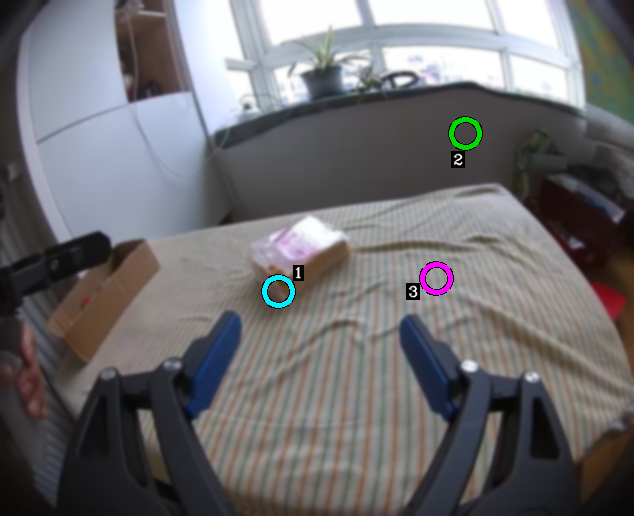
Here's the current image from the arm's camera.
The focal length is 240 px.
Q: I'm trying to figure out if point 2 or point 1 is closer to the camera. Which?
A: Point 1 is nearer.
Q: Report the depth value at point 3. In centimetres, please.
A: I'd estimate 23.4 centimeters.
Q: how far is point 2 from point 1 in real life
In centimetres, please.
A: Close to 76.1 centimeters.
